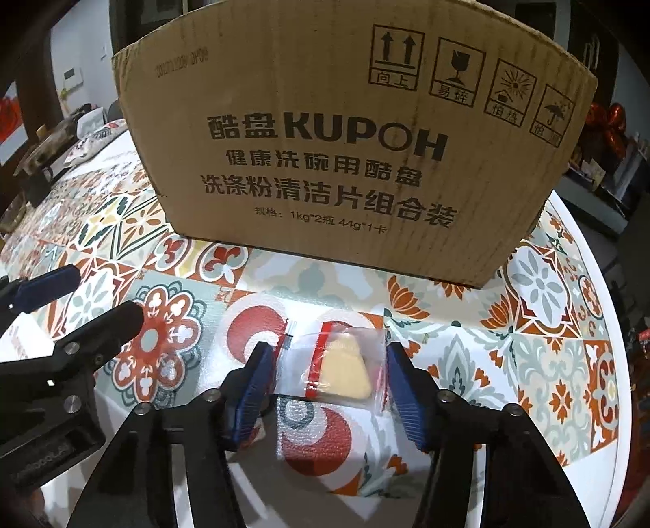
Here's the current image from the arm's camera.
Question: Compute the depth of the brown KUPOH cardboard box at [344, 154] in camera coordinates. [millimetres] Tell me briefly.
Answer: In camera coordinates, the brown KUPOH cardboard box at [344, 154] has a depth of 94mm.

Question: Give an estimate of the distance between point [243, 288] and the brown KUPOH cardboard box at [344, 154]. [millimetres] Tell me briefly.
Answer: Measured point to point, point [243, 288] and the brown KUPOH cardboard box at [344, 154] are 99mm apart.

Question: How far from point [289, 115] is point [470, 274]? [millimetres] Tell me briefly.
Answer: The real-world distance between point [470, 274] and point [289, 115] is approximately 132mm.

